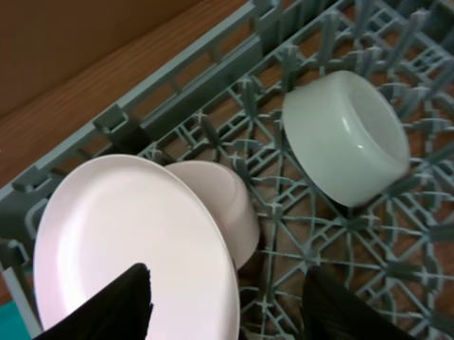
**Question:** For reaching the small white cup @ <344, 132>, does the grey dish rack @ <422, 250> go up or down in the picture?
**Answer:** Up

**Question:** In this photo, is the gripper on the left or the right side of the small white cup?
**Answer:** Left

**Question:** In the image, is the small white cup down or up with respect to the plate @ <126, 216>?
**Answer:** Up

**Question:** Right or left? Which way must the grey dish rack @ <422, 250> be moved for it to appear horizontally centred in the photo?
**Answer:** Left

**Question:** Someone wants to drag the small white cup to the plate @ <126, 216>. Do they drag it right or left in the picture?
**Answer:** Left

